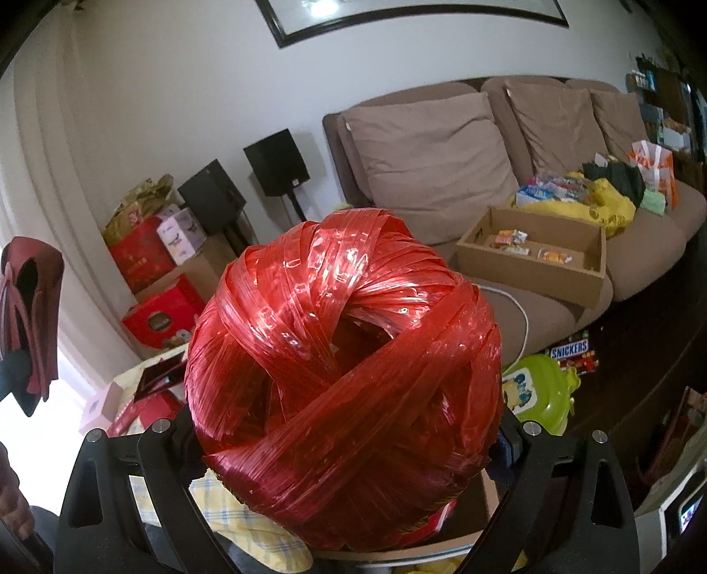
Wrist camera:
Give me the depth of the brown sofa at pixel (442, 176). Give it in millimeters.
747 mm
